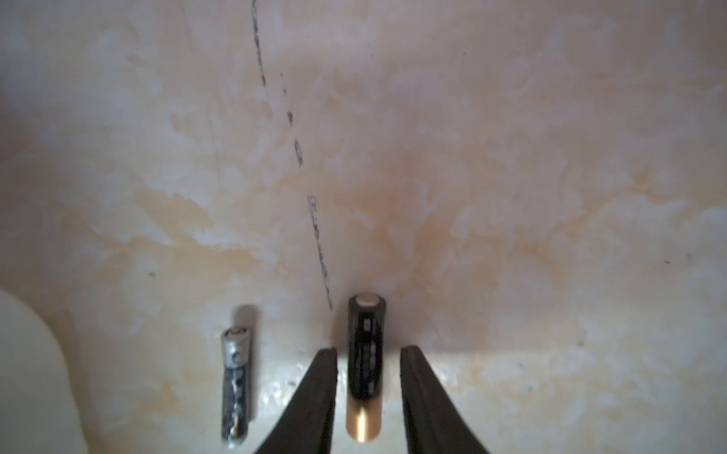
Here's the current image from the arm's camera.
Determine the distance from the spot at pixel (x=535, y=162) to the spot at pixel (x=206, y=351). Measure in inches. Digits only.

5.8

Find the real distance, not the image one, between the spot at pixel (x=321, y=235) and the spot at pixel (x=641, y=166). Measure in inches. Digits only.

5.0

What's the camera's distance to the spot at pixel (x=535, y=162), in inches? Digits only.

3.8

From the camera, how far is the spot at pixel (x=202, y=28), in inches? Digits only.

3.5

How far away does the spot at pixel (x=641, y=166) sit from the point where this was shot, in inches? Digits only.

3.9

